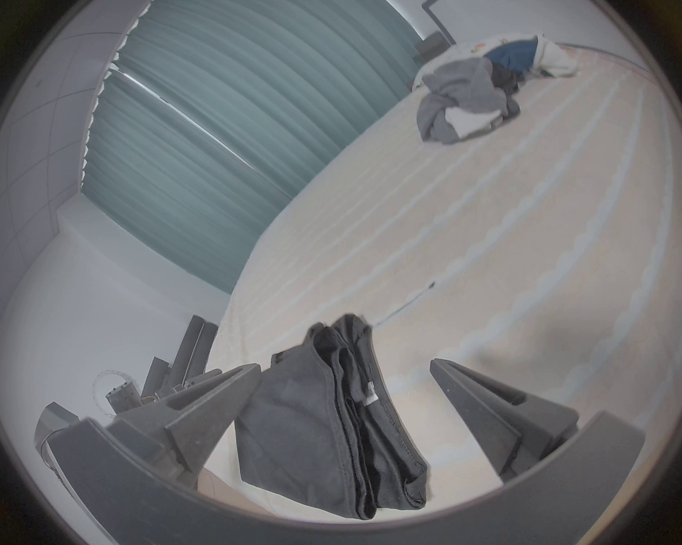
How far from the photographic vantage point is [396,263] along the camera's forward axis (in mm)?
250

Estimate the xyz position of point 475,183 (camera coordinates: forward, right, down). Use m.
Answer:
(0.212, 0.190, -0.126)

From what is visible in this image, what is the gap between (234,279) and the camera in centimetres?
212.4

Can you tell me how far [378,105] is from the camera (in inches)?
43.04

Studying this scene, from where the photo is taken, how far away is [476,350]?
0.424ft

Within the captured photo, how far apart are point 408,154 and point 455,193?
241 millimetres

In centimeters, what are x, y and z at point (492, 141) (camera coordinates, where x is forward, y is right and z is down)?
(21.7, 25.7, -22.3)

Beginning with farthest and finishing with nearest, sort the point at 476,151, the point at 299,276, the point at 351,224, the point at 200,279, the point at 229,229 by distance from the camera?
the point at 200,279
the point at 229,229
the point at 299,276
the point at 351,224
the point at 476,151

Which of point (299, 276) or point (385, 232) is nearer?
point (385, 232)

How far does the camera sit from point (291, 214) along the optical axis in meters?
0.999

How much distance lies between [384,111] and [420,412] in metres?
1.705

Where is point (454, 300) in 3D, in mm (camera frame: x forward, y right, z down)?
(167, 113, 28)

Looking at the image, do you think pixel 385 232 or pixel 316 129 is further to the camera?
pixel 316 129

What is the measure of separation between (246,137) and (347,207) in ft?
4.421

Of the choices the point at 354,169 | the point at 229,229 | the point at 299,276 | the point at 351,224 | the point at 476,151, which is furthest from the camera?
the point at 229,229

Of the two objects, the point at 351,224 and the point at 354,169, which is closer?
the point at 351,224

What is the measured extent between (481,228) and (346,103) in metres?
1.497

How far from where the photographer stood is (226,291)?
7.389ft

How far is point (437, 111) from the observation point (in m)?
0.296

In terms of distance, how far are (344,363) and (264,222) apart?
174.7 cm

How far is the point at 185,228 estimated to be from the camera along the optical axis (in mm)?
1565

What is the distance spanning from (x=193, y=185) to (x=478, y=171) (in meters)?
1.995

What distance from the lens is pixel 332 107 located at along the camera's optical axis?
1.087 m
